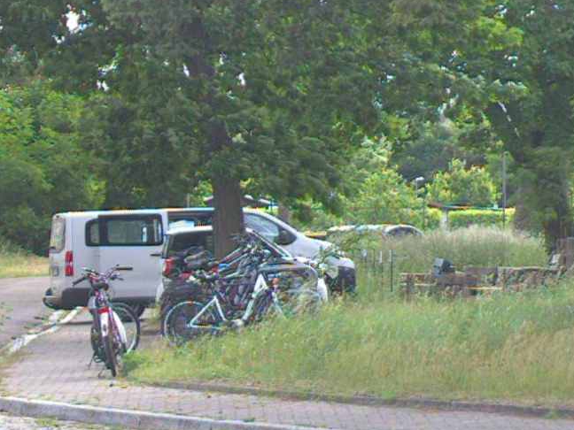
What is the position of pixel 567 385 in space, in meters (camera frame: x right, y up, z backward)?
(2.17, -1.31, -23.49)

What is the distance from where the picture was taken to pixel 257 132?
42527 mm

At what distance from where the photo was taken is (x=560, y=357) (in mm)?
26420

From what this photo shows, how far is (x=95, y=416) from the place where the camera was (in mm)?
24655

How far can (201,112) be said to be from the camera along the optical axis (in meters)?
41.1

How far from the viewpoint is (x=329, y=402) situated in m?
24.4

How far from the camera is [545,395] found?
23.2 m

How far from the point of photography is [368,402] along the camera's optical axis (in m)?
24.2

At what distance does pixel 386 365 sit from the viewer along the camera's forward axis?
25315 mm

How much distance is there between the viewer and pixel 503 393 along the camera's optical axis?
922 inches
